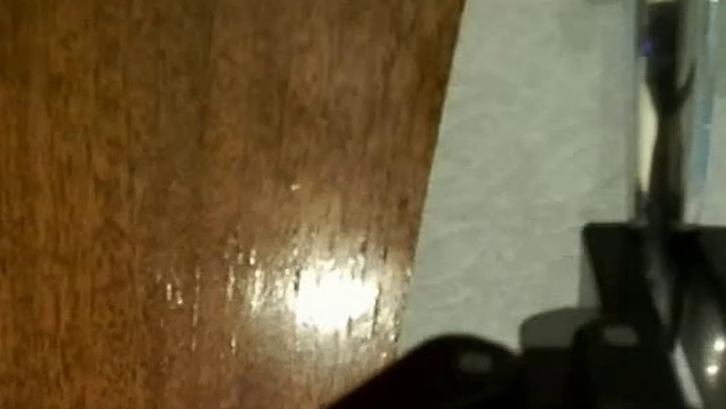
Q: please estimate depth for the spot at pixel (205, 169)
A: approx. 24.2 cm
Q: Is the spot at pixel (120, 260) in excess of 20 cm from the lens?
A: yep
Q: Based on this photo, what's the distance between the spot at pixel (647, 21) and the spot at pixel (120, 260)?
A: approx. 14.7 cm
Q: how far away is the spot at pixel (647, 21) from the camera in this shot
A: approx. 15.6 cm
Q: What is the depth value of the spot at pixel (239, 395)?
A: approx. 25.9 cm
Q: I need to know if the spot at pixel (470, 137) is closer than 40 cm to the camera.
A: yep
